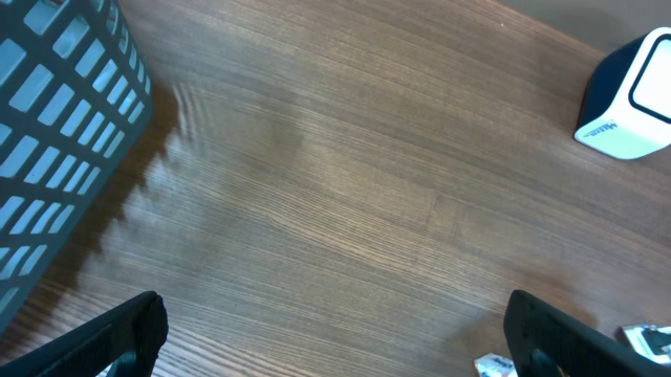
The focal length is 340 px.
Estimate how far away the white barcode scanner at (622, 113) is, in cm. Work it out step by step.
Actual span ≈ 13.0 cm
Edges: (622, 48), (622, 158)
Span in pixels = 158 - 48 = 110 px
Distance = focal length × actual span / span in pixels = 340 × 13.0 / 110 = 40.2 cm
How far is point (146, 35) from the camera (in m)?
0.364
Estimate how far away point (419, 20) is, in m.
0.421
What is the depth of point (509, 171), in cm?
40.3
